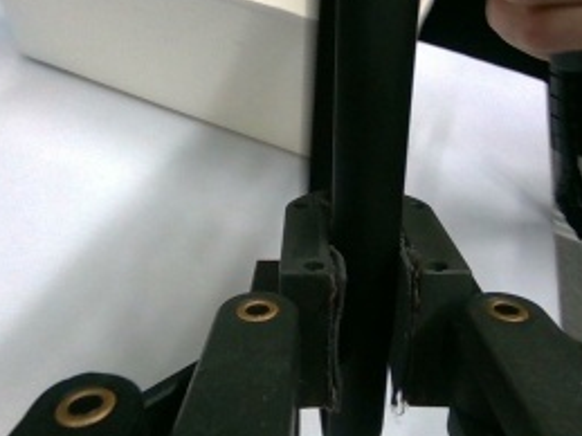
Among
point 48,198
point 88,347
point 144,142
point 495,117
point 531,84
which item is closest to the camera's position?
point 88,347

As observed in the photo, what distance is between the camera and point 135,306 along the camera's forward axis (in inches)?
9.02

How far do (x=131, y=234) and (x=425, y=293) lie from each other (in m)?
0.210

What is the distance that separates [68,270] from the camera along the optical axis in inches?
9.37

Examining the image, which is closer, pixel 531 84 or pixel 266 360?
pixel 266 360

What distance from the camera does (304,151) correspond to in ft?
1.034

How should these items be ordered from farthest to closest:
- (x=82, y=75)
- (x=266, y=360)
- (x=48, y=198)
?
(x=82, y=75), (x=48, y=198), (x=266, y=360)

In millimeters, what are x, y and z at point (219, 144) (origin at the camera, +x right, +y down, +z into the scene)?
(-46, -48, 320)

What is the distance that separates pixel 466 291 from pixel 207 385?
4.4cm

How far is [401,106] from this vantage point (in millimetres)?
78

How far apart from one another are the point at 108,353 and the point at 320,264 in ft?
0.535

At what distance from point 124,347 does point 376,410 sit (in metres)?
0.153

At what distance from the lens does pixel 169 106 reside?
332mm

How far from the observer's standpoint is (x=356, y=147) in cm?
7.9

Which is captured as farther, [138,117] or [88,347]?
[138,117]

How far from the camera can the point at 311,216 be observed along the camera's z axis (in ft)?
0.316

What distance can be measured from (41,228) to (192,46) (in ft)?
0.437

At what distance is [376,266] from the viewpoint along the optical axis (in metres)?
0.082

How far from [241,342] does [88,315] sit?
18.0 centimetres

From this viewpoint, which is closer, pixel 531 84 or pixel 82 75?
pixel 82 75

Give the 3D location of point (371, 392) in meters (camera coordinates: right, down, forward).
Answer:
(0.015, 0.032, 0.088)

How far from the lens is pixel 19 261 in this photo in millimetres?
238

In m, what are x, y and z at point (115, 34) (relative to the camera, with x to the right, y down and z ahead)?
(-0.109, -0.114, 0.307)
